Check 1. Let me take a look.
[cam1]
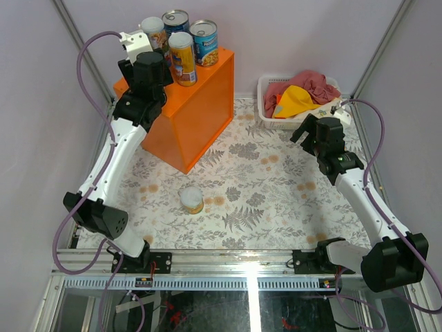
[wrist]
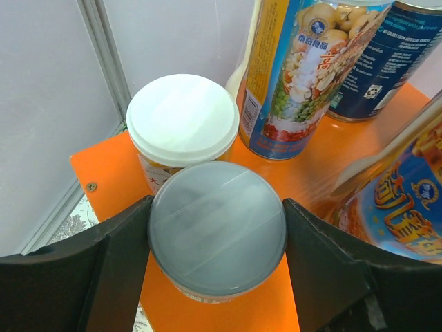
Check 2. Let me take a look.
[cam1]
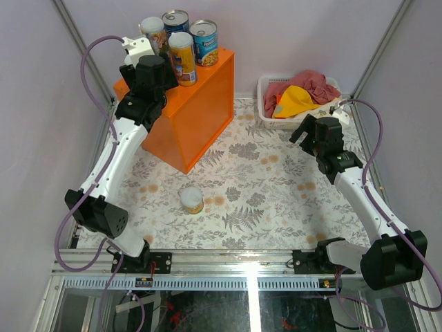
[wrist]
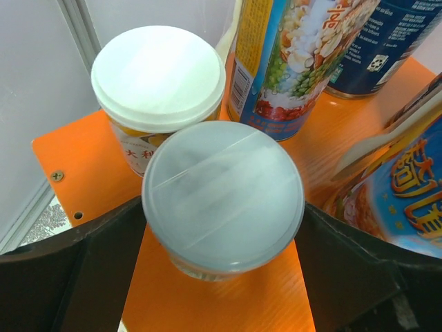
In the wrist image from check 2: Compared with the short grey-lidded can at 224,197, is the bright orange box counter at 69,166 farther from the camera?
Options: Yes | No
Yes
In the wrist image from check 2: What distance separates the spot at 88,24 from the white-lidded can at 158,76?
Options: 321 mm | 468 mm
468 mm
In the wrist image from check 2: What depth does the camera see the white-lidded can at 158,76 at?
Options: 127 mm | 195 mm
127 mm
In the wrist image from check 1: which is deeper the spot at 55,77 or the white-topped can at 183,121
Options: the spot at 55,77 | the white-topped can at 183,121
the spot at 55,77
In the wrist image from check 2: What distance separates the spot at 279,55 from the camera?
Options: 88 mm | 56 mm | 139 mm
139 mm
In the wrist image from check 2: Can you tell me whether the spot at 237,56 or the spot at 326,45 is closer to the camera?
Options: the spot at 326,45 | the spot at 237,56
the spot at 326,45
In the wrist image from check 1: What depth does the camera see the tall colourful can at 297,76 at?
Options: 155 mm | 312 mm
155 mm
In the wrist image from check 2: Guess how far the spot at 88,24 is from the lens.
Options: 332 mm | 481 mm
481 mm
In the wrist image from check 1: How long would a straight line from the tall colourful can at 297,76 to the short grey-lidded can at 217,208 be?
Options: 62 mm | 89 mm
89 mm
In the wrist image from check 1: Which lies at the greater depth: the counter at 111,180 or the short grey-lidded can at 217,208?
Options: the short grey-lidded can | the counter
the counter
